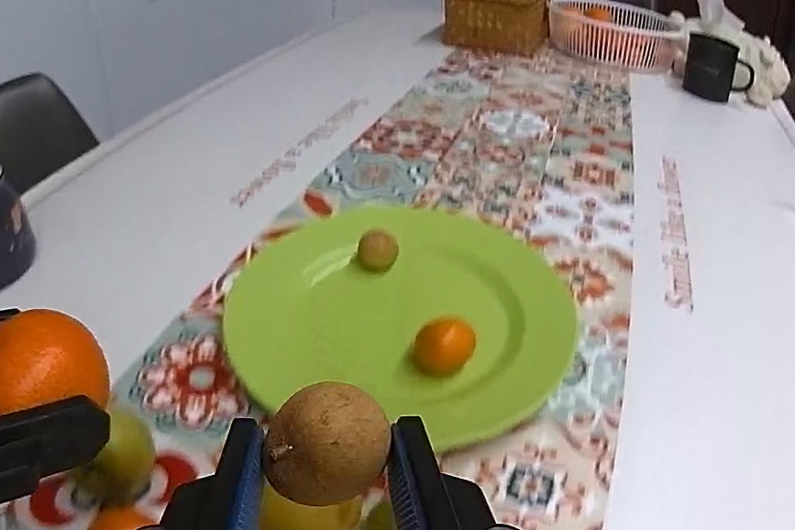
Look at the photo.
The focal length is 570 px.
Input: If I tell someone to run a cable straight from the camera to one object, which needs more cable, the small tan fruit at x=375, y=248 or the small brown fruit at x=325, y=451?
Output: the small tan fruit
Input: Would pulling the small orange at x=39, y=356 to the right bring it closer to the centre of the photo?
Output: yes
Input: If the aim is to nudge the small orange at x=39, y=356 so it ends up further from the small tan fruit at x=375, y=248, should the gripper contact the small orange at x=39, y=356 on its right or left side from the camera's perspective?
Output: right
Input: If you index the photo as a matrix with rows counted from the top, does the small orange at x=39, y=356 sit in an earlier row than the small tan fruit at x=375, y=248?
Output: no
